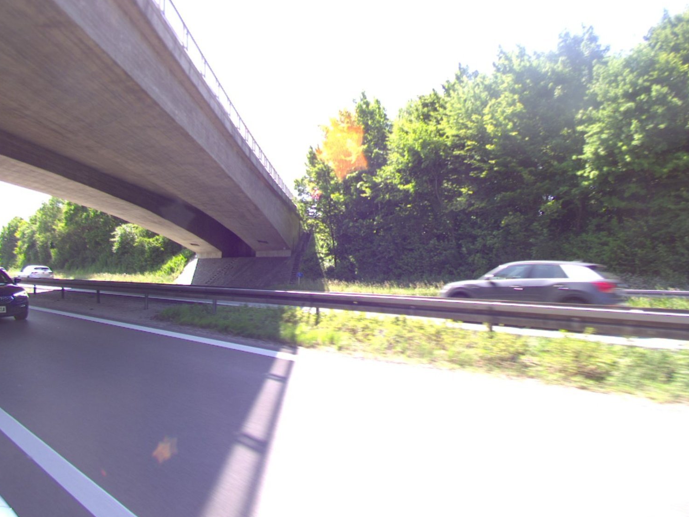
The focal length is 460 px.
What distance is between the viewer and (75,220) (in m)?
73.7

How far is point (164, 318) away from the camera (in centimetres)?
1238

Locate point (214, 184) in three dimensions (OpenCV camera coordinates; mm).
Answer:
(-6980, -3837, 24784)

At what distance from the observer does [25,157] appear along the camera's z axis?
73.1 feet

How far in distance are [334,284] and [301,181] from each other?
10.7 m

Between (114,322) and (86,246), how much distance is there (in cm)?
7166

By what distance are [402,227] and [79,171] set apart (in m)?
22.1

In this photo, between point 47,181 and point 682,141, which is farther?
point 47,181

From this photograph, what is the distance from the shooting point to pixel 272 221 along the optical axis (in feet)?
121

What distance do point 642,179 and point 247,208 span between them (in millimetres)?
23996

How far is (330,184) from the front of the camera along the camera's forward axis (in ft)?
140

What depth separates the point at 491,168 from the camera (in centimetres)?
2839

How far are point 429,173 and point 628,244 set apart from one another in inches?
489

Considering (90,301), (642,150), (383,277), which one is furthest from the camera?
(383,277)

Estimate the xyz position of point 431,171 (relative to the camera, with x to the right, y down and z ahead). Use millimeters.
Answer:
(6669, -6540, 35574)

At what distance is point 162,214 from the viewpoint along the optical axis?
1542 inches

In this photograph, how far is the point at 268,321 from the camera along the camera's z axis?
9980mm

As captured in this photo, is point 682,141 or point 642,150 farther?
point 642,150

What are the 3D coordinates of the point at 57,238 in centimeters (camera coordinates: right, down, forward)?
(-4745, -321, 7642)

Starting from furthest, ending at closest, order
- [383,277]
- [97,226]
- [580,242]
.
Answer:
[97,226], [383,277], [580,242]

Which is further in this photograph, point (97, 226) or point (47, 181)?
point (97, 226)

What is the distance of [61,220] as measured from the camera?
245 ft

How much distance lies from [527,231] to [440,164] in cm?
760
